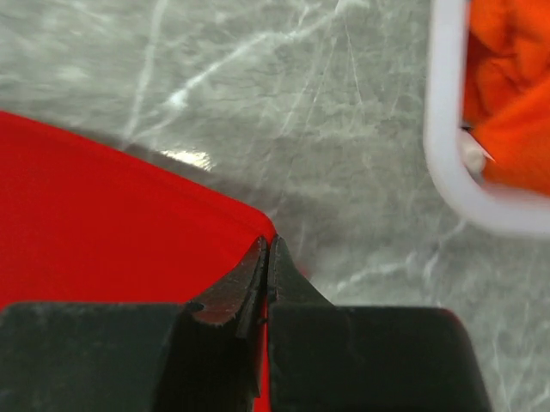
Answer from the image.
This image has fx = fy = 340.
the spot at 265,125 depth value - 23.9 centimetres
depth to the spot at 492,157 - 15.3 centimetres
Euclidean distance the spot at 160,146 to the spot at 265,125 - 7.7 centimetres
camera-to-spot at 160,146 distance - 24.0 centimetres
